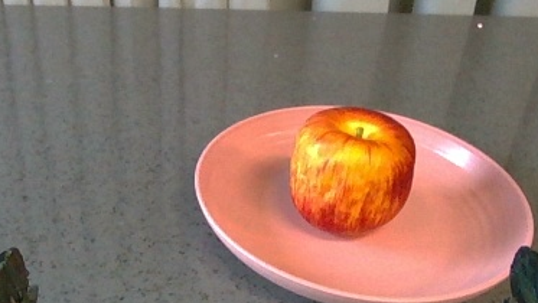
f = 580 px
Q: Suppose you drive the end effector forward by 14 inches. Would you still come up short of the plate at (468, 243)?
A: No
Q: How far do the fingertips need to slide left or right to match up with the plate at (468, 243)?
A: 5.6 inches to the right
Q: Along the tool's pointing axis, how far past the tip is the apple at (352, 168)?
A: 6.8 inches
